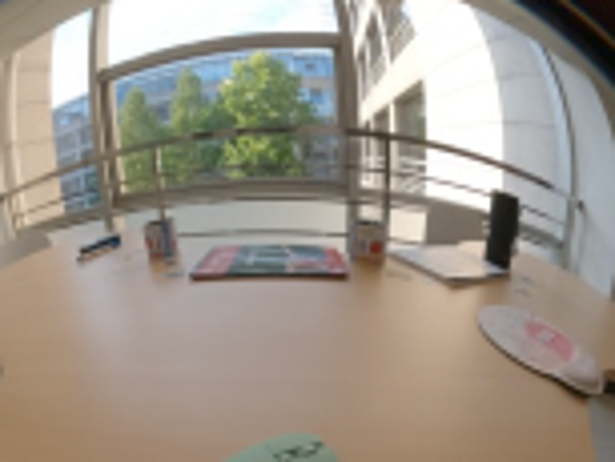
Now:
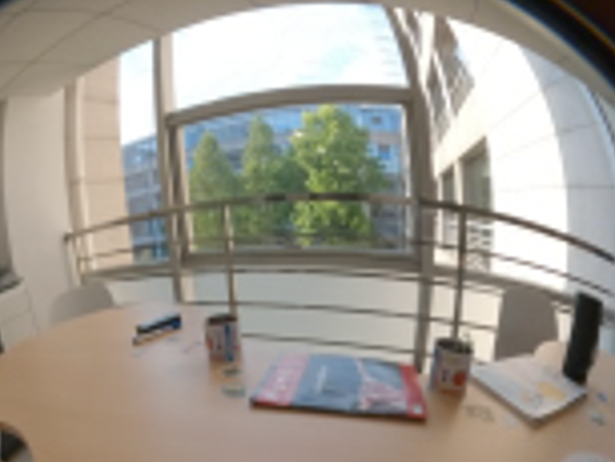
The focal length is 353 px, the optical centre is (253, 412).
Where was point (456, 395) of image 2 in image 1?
[375, 263]
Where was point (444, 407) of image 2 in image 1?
[365, 272]
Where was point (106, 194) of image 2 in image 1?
[37, 154]
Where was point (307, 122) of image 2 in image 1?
[237, 71]
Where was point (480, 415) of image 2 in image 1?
[399, 277]
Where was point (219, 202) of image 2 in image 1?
[150, 143]
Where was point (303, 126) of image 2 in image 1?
[233, 75]
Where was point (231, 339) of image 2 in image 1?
[168, 237]
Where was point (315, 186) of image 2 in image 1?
[243, 122]
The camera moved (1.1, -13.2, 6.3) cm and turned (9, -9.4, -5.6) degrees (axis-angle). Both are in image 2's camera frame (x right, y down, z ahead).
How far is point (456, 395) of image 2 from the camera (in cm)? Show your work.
In image 1: (375, 263)
Lens distortion: too large to triangulate
Depth: about 52.7 cm
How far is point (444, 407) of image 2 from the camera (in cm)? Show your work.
In image 1: (365, 272)
Lens distortion: too large to triangulate
Depth: about 51.1 cm
